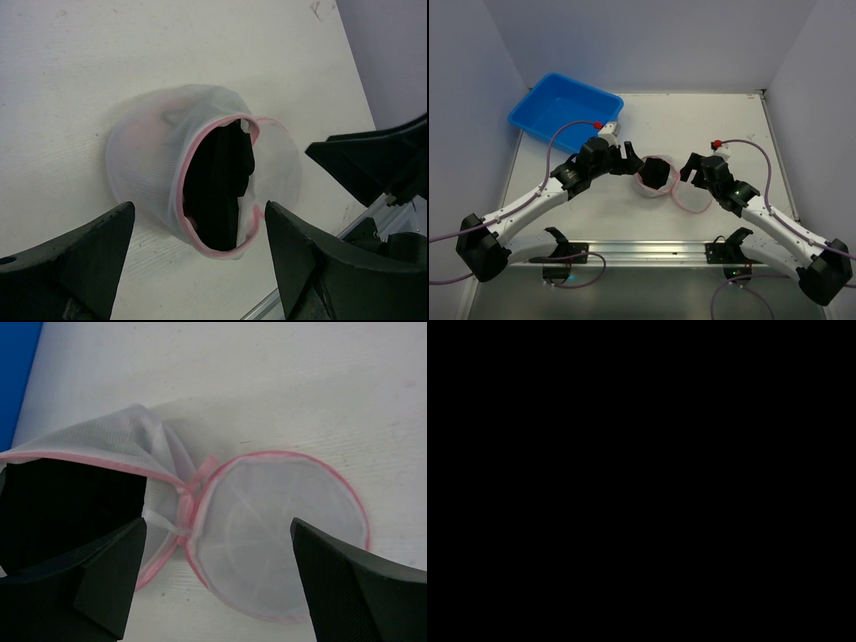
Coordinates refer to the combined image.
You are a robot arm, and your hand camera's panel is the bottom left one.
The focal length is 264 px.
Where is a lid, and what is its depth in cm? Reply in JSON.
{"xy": [217, 525], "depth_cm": 27.8}
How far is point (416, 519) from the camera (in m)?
0.215
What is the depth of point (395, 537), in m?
0.220
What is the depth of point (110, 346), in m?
0.342
